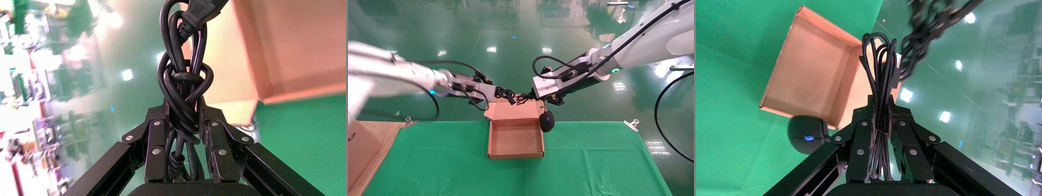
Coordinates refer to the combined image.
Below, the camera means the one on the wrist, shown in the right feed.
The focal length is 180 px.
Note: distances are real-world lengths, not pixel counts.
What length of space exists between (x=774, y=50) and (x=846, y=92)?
19.5 centimetres

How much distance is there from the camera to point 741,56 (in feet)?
1.208

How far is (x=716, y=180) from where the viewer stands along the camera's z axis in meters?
0.359

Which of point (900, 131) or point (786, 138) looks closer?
point (900, 131)

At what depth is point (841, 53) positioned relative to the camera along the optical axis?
1.632 ft

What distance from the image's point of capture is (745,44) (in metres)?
0.371

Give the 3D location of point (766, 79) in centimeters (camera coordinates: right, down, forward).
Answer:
(-23.4, -4.6, 39.7)

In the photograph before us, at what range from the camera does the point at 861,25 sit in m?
0.536

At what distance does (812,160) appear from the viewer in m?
0.085

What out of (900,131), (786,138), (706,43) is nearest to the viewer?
(900,131)

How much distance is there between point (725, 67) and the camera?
35.4 cm

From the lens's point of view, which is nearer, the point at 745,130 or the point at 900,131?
the point at 900,131

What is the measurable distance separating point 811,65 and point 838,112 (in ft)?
0.457

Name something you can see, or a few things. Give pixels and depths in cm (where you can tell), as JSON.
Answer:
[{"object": "mouse", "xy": [807, 134]}, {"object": "box", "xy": [815, 77], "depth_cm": 45.8}]

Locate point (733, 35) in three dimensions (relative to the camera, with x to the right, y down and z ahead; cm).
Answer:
(-27.8, -13.1, 35.9)

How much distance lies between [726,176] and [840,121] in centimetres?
26.3

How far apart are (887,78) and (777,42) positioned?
0.363 metres

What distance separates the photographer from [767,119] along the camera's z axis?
405 mm
